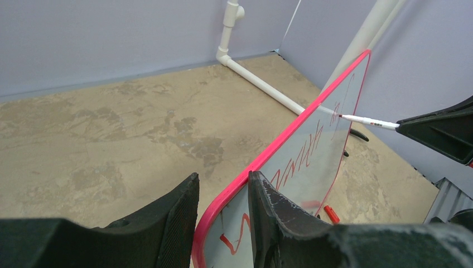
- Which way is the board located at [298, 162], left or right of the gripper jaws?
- right
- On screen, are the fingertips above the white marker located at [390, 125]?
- no
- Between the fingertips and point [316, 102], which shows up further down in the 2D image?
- the fingertips
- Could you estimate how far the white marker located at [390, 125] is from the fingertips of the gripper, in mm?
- 277 mm
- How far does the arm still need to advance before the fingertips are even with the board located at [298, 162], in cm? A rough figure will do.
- 6 cm
